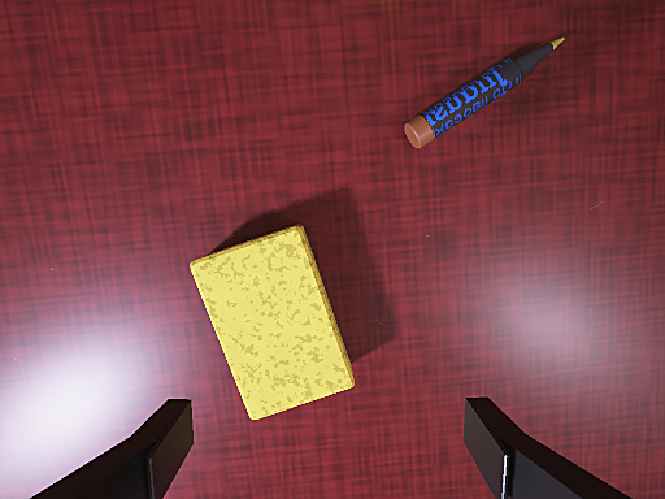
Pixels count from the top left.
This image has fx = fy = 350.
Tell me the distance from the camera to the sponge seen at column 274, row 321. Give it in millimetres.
The camera is separated from the sponge seen at column 274, row 321 by 212 mm.
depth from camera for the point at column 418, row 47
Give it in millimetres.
The point at column 418, row 47 has a depth from the camera of 225 mm.
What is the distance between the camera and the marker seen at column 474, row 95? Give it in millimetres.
The distance between the camera and the marker seen at column 474, row 95 comes out to 212 mm.
